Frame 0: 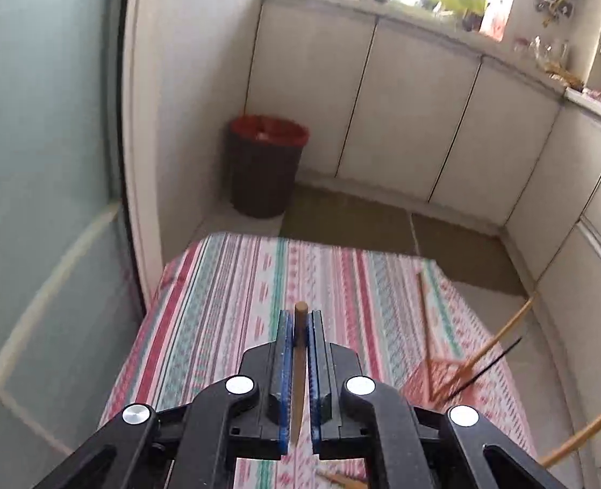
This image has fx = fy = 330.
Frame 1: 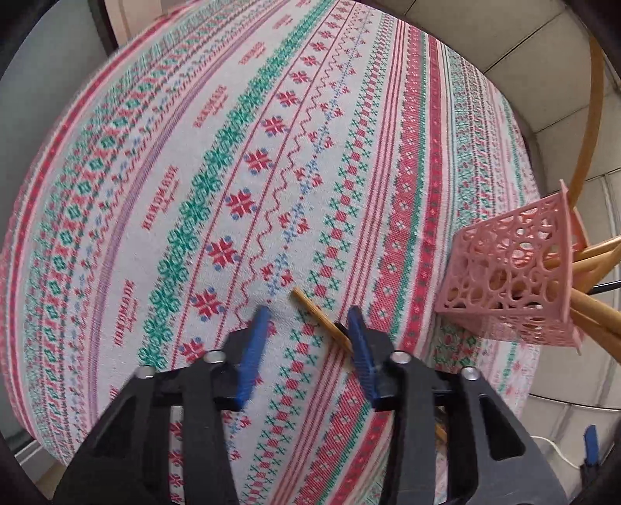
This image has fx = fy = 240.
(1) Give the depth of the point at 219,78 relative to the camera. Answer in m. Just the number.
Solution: 0.156
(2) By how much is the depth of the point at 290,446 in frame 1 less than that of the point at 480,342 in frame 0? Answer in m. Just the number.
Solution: 0.404
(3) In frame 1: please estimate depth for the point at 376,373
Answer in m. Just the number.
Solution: 0.072
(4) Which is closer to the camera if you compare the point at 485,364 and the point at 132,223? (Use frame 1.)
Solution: point at 132,223
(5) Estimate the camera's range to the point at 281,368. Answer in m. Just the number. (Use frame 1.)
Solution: 0.145
